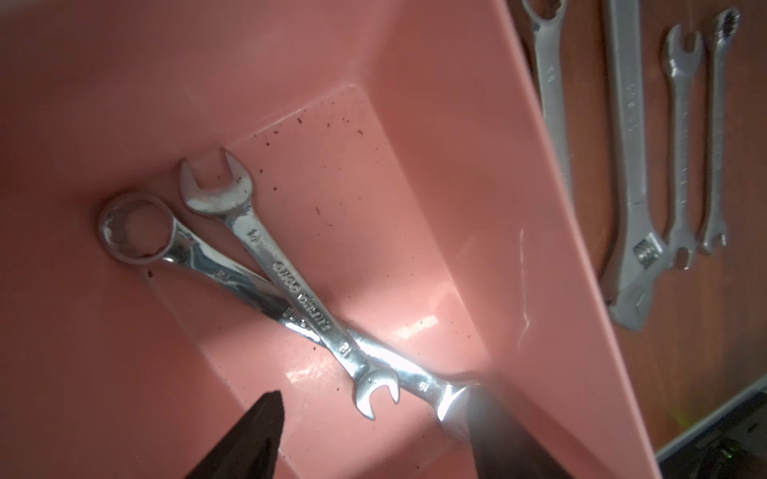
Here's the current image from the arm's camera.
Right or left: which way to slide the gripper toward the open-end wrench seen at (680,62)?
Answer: right
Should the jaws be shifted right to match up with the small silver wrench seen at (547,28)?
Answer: yes
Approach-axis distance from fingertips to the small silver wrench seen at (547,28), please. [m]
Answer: 0.141 metres
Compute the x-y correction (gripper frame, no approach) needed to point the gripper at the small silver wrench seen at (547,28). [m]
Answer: 0.104 metres right, 0.123 metres up
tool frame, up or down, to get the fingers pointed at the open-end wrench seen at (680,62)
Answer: up
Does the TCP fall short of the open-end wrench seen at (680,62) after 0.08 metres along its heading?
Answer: yes
